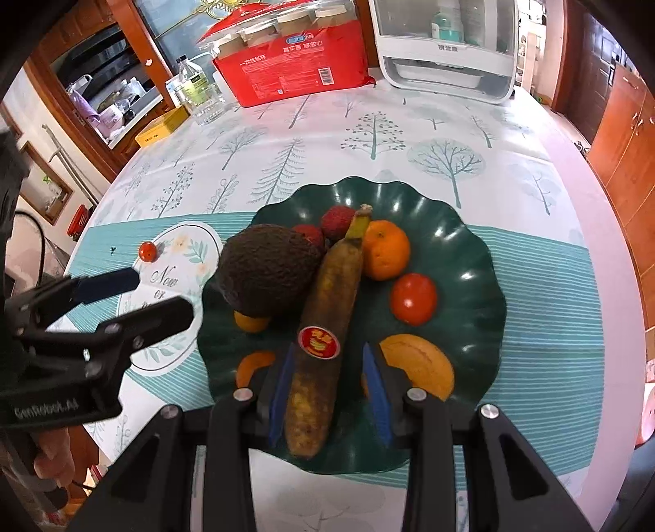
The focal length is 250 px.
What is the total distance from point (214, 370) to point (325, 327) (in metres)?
0.10

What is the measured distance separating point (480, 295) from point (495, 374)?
5.8 cm

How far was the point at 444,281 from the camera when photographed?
0.580 feet

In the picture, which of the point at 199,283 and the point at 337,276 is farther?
the point at 199,283

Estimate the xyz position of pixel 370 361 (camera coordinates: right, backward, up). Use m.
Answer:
(0.017, -0.100, -0.033)

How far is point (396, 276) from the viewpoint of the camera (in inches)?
7.45

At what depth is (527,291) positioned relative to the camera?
0.17 metres

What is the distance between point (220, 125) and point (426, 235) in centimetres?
49.2

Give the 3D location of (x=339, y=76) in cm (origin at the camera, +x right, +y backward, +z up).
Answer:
(2.0, -35.7, 39.1)

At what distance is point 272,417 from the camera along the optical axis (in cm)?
6.7

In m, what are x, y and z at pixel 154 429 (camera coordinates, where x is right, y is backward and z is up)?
(-0.050, -0.050, -0.043)

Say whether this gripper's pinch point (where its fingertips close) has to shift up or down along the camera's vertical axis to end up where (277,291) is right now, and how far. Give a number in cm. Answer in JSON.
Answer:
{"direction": "up", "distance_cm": 3.0}

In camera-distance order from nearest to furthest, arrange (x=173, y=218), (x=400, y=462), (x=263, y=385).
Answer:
(x=263, y=385) → (x=400, y=462) → (x=173, y=218)

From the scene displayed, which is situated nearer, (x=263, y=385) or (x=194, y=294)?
(x=263, y=385)

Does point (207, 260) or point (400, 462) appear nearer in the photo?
point (400, 462)

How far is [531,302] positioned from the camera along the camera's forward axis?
163mm

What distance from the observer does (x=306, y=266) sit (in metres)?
0.15

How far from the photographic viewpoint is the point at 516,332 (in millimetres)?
157

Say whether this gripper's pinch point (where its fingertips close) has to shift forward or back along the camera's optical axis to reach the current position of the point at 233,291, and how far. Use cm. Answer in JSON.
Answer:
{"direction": "forward", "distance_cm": 2.0}

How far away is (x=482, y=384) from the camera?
12.8 cm

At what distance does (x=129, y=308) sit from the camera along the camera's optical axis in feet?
0.85

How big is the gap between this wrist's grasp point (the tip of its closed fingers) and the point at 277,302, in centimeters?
4.5

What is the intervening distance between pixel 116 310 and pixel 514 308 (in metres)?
0.47

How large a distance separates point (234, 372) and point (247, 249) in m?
0.10

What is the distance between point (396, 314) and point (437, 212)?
9.5 centimetres

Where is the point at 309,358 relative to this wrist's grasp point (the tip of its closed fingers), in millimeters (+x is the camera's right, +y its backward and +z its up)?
(-12, -16, -10)

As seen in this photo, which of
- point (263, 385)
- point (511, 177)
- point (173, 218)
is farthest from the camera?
point (173, 218)
